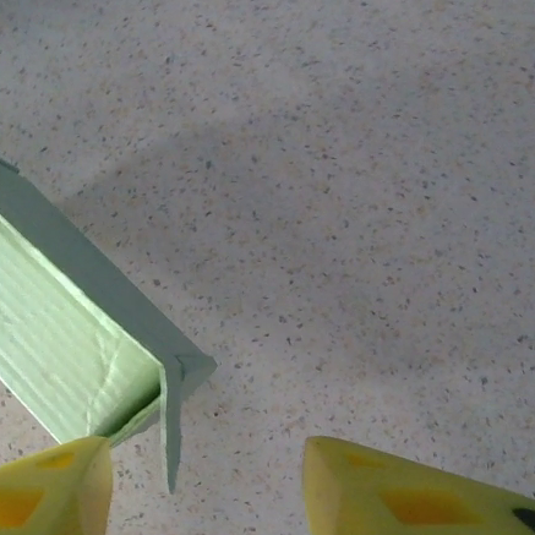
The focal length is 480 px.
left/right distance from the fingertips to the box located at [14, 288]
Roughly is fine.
Left by 6 cm.
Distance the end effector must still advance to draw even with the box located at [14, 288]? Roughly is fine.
6 cm.
